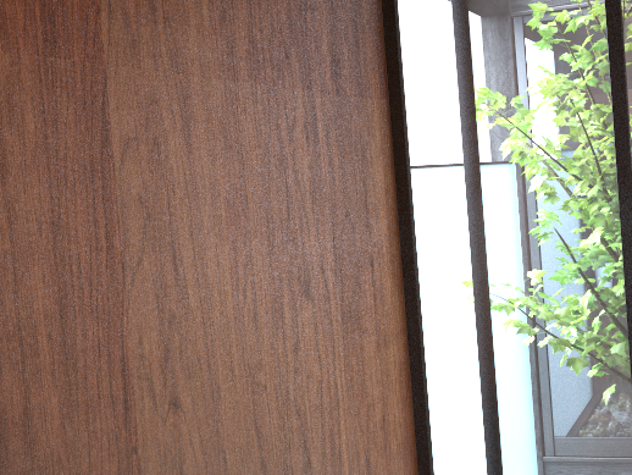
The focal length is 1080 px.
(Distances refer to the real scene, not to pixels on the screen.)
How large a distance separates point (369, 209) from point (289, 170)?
60cm

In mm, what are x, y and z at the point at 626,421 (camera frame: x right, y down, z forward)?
(979, 581, 3382)

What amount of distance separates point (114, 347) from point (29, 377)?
248 millimetres

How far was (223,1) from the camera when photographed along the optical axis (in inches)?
98.9

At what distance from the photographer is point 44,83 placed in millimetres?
1872

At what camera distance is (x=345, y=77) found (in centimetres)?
322

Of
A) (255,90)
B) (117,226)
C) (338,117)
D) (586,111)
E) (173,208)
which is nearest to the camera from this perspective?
(117,226)

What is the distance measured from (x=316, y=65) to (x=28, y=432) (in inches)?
60.7

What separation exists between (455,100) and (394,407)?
101cm

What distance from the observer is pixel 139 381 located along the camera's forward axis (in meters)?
2.10

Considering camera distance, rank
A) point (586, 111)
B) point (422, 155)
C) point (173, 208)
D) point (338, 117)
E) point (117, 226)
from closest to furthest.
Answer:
point (117, 226)
point (173, 208)
point (338, 117)
point (586, 111)
point (422, 155)

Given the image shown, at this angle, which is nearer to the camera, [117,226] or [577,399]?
[117,226]

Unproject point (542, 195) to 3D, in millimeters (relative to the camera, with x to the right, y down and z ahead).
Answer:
(723, -133, 3430)

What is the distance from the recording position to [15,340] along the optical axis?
1765mm

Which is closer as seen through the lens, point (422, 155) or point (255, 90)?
point (255, 90)

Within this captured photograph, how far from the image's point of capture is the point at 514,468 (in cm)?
353

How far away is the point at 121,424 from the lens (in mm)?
2031

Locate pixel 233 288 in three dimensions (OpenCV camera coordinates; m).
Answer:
(-0.19, 0.12, 2.48)

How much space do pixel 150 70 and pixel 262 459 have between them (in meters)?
0.96

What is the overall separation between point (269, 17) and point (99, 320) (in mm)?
1071

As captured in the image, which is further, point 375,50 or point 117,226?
point 375,50

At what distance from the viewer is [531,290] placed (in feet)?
11.4

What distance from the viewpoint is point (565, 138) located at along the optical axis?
11.1ft
